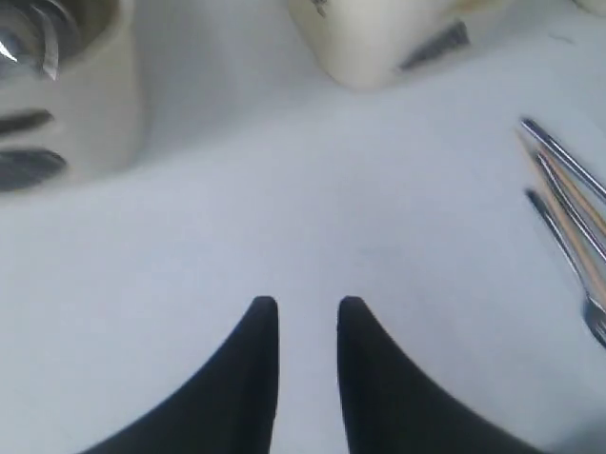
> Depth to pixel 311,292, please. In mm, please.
352
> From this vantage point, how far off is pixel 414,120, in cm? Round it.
42
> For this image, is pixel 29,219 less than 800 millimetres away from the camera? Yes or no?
Yes.
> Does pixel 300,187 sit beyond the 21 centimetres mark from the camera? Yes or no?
Yes.
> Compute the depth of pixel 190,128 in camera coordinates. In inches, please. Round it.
15
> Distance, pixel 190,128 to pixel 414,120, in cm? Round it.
20
